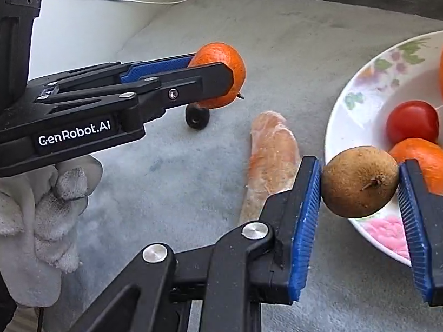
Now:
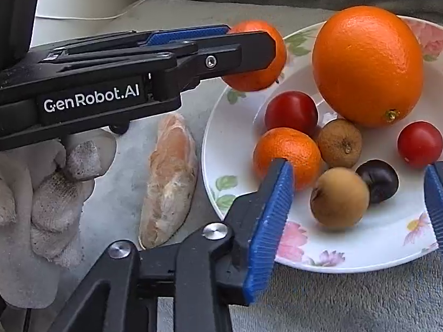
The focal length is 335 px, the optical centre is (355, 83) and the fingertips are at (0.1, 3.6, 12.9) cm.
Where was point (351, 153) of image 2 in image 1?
out of view
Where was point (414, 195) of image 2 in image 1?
out of view
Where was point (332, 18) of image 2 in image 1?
out of view
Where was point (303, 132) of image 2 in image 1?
[434, 143]
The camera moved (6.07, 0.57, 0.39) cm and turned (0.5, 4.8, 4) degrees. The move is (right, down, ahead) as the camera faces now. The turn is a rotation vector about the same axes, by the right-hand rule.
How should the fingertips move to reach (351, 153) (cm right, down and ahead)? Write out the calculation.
Match in image 1: out of view, so can't triangulate
Depth by eye ≈ 17.6 cm
Right of the camera = (x − centre x) × depth ÷ focal length = (351 − 355) × 17.6 ÷ 335 = -0.2 cm
Down from the camera = (y − centre y) × depth ÷ focal length = (153 − 83) × 17.6 ÷ 335 = 3.7 cm
Offset = (right, down, depth) − fingertips = (-0.2, 3.7, 17.6) − (0.1, 3.6, 12.9) = (-0.3, 0.1, 4.7) cm
Between the fingers? no
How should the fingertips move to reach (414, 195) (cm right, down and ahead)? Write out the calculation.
Match in image 1: out of view, so can't triangulate
Depth by eye ≈ 16.3 cm
Right of the camera ≈ 3.0 cm
Down from the camera ≈ 5.7 cm
Offset = (right, down, depth) − fingertips = (3.0, 5.7, 16.3) − (0.1, 3.6, 12.9) = (2.9, 2.1, 3.4) cm
Between the fingers? no
